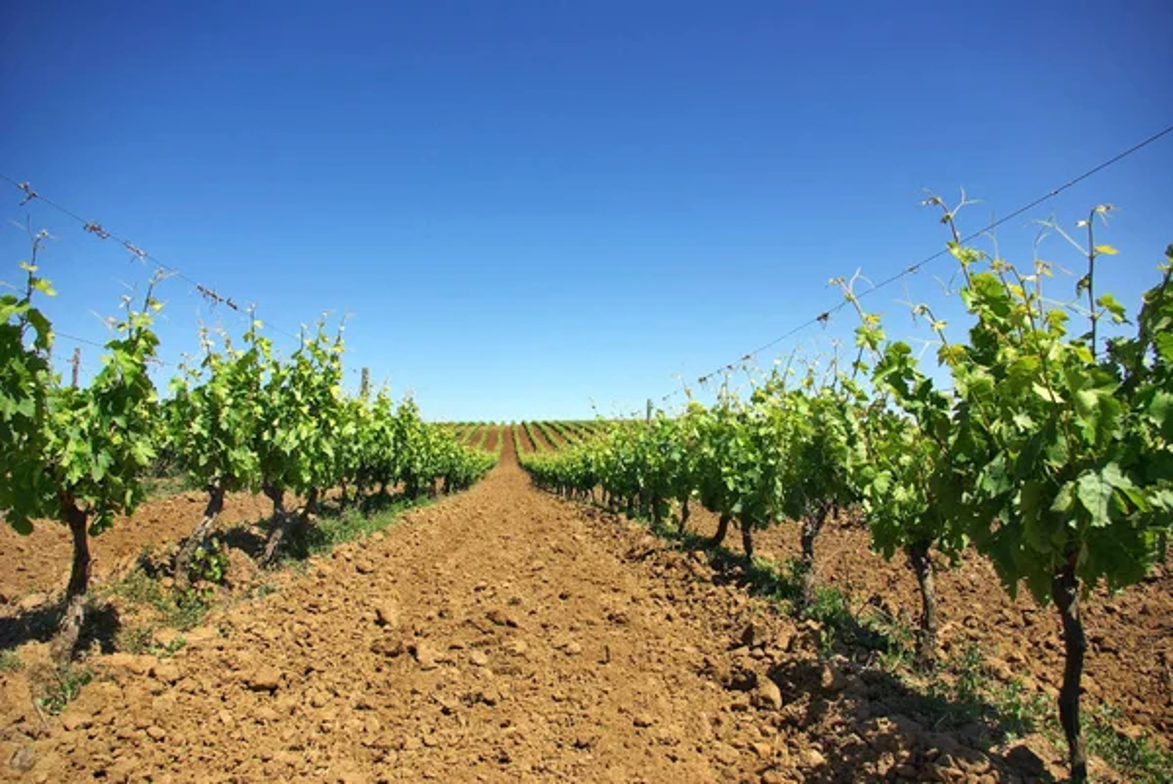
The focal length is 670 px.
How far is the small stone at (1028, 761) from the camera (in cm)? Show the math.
Edges: (1009, 749), (1042, 778)
True span: about 25.1 cm
Span in the image = sqrt((1042 - 1009)^2 + (778 - 749)^2) = 44 px
Depth = focal length * true span / span in the image = 670 * 25.1 / 44 = 382.2 cm
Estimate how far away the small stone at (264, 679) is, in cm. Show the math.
Edges: (245, 680), (282, 680)
True span: about 29.8 cm
Span in the image = 282 - 245 = 37 px
Depth = focal length * true span / span in the image = 670 * 29.8 / 37 = 539.6 cm
